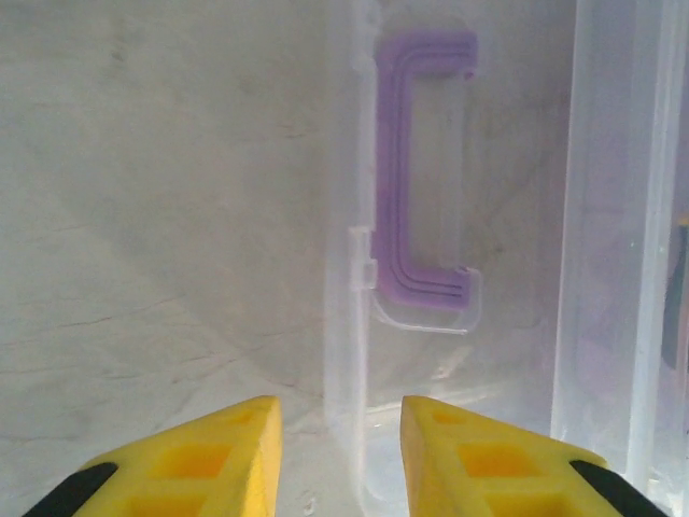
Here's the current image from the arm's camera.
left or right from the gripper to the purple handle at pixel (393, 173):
right
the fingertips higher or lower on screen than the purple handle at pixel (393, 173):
lower
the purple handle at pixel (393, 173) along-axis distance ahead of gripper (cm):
12.6
